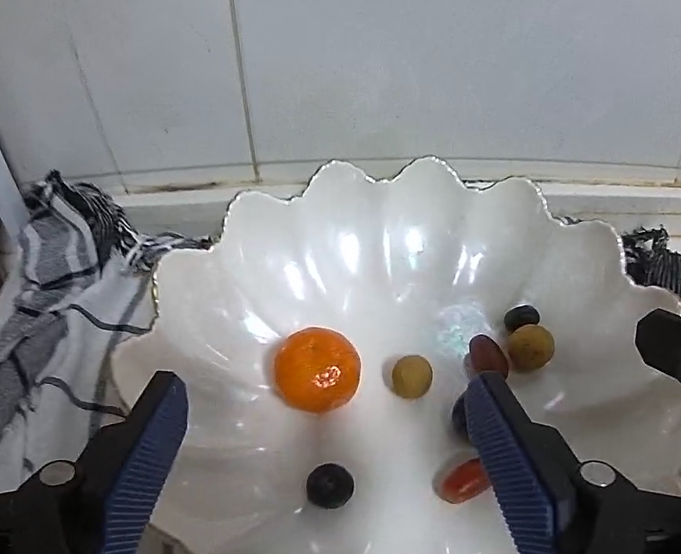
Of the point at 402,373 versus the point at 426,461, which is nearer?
the point at 426,461

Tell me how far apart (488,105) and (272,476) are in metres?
0.254

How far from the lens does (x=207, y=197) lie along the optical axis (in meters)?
0.325

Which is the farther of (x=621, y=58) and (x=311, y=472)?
(x=621, y=58)

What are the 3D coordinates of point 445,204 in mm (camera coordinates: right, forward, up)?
(68, 302, 46)

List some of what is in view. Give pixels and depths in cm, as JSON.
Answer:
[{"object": "grey-and-white checked cloth", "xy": [59, 285], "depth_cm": 28.7}, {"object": "tan longan", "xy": [412, 377], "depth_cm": 25.2}, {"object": "red cherry tomato", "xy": [462, 483], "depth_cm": 20.6}, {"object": "dark blueberry", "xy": [330, 485], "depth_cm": 20.9}, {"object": "round orange mandarin", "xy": [317, 369], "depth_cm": 23.2}]

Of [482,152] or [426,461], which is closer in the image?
[426,461]

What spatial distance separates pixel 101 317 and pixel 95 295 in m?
0.016

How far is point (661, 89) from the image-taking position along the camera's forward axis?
27.0 cm

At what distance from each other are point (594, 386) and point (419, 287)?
12.5cm

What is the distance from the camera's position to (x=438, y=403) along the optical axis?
25.2cm

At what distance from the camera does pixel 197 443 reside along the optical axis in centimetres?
20.7

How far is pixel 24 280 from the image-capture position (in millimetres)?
285

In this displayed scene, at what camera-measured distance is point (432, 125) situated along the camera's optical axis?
301mm

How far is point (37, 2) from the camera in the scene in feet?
0.725

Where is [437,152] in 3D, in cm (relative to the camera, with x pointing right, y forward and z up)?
(6.6, 31.6, 8.4)

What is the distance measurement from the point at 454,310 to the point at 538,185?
12.0cm

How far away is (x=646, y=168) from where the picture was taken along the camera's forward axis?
32.0 centimetres
